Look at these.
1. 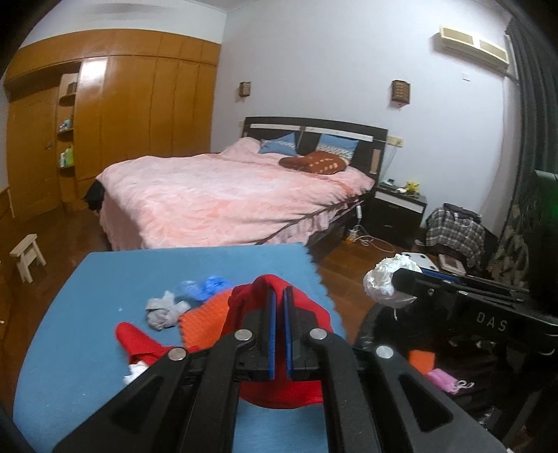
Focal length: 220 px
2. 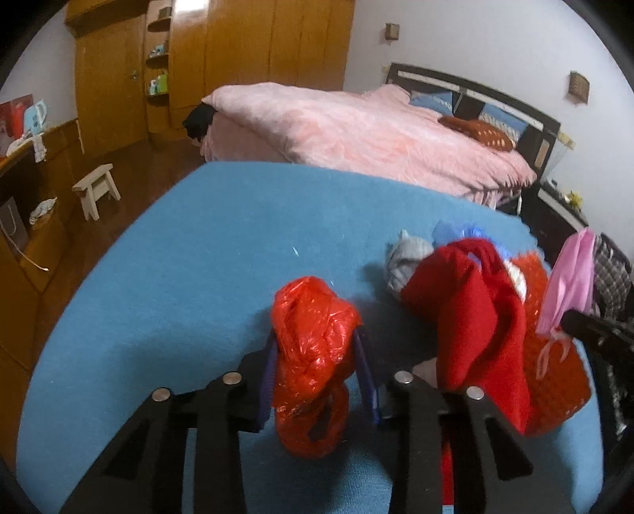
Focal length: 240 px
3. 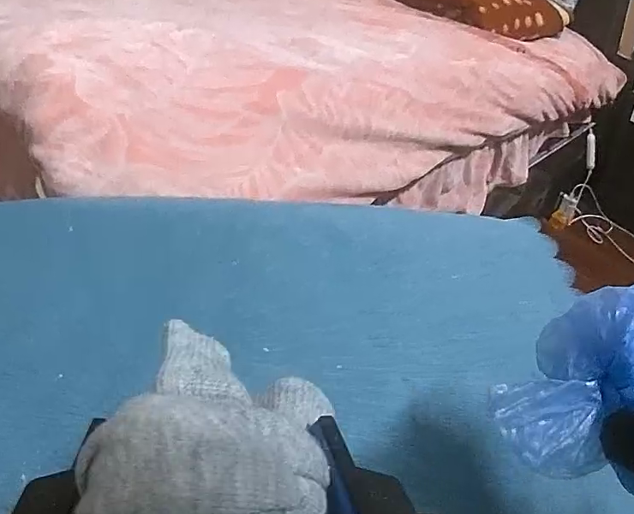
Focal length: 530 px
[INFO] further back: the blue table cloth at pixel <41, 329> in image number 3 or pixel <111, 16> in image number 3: pixel <111, 16> in image number 3
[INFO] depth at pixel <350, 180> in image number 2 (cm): 33.5
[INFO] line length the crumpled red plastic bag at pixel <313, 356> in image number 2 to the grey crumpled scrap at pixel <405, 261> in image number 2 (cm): 9.6
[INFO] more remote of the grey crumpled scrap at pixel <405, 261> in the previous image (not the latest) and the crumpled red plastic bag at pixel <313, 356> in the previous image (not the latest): grey crumpled scrap
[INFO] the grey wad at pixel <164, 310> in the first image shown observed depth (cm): 27.3
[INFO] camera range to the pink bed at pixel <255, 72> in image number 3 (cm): 60.9
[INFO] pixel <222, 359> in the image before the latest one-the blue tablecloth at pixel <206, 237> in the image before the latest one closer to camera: pixel <222, 359> in the image before the latest one
